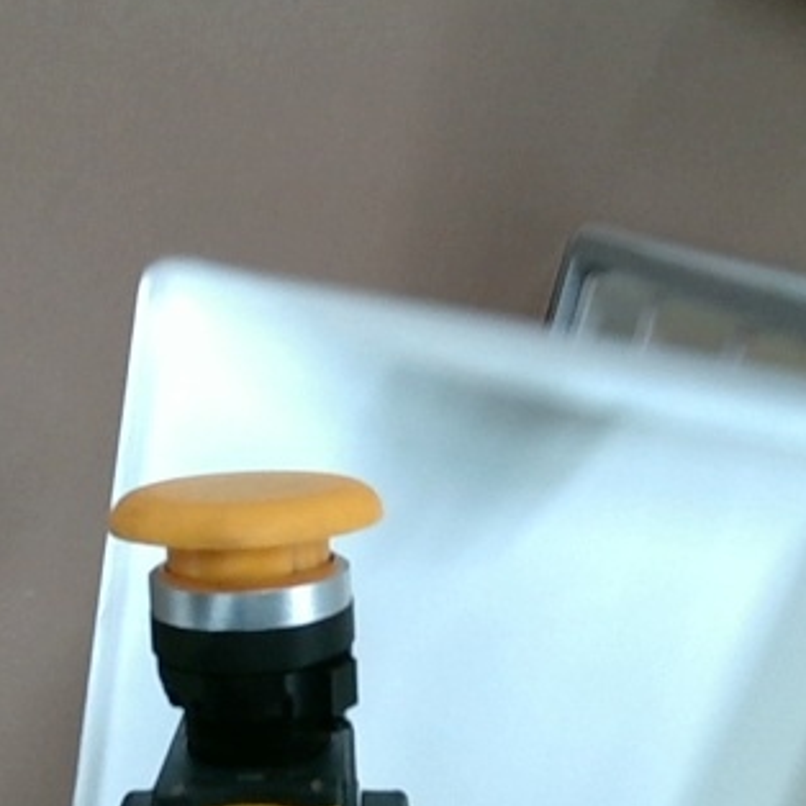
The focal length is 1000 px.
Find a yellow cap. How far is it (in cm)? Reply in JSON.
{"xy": [240, 530], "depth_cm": 13.5}
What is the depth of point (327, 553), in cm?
14.6
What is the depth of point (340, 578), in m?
0.141
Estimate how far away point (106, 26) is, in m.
0.386
